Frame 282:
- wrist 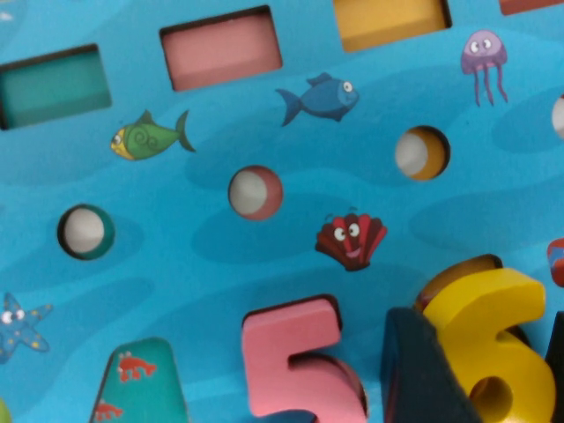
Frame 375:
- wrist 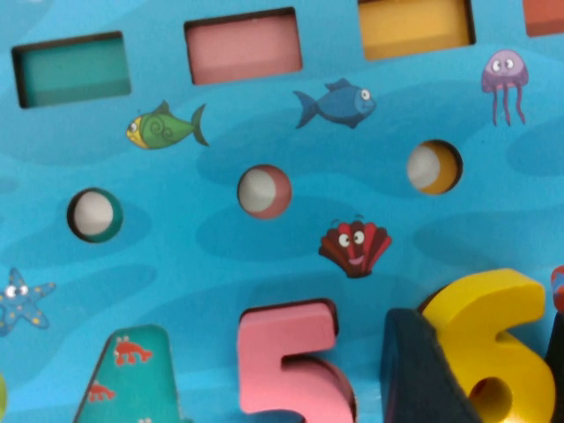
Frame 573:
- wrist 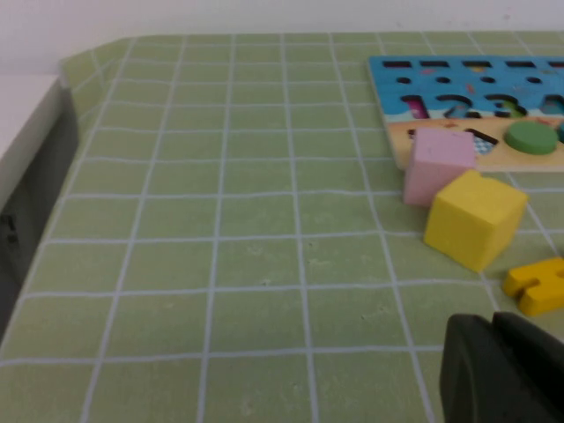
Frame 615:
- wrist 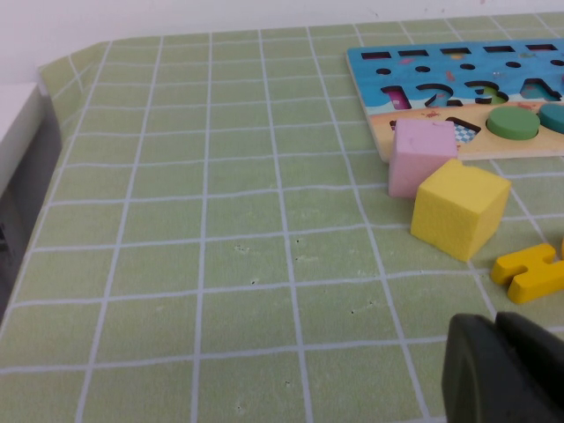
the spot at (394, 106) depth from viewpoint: 43.0 cm
